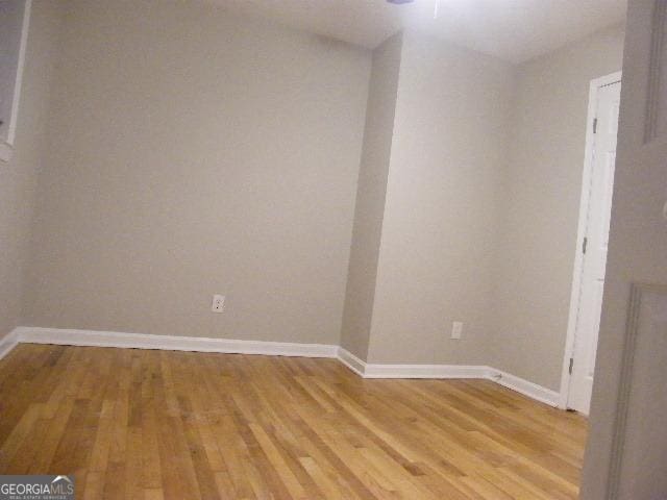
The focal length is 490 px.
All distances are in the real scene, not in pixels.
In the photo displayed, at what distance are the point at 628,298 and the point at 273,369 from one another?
2.71 metres

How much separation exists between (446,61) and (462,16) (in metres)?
0.40

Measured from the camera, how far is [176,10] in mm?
3344

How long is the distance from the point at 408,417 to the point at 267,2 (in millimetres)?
2716

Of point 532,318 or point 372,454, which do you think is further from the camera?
point 532,318

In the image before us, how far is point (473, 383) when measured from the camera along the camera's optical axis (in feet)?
11.3

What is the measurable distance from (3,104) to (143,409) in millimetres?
1520

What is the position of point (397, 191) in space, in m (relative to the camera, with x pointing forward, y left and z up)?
(3.35, -0.43, 0.40)

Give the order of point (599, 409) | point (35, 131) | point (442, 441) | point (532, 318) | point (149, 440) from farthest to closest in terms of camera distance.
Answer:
1. point (532, 318)
2. point (35, 131)
3. point (442, 441)
4. point (149, 440)
5. point (599, 409)

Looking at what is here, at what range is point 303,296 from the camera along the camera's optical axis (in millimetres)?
3627

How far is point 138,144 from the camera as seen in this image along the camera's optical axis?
3.28 meters

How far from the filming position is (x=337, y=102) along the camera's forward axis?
3.69 m

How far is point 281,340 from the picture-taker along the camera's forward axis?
3.58 m

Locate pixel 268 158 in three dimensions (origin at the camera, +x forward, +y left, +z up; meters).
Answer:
(3.54, 0.47, 0.65)

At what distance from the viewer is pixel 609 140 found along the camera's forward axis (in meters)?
2.97

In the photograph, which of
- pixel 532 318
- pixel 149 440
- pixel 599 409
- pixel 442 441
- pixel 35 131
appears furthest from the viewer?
pixel 532 318

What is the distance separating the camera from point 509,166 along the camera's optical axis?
3.70m

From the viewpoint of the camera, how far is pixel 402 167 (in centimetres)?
336

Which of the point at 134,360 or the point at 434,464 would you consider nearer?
the point at 434,464

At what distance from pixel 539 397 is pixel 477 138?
1833mm

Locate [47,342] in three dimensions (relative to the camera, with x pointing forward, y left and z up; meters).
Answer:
(3.09, 1.79, -0.58)

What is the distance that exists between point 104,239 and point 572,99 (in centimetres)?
317

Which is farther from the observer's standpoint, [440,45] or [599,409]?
[440,45]
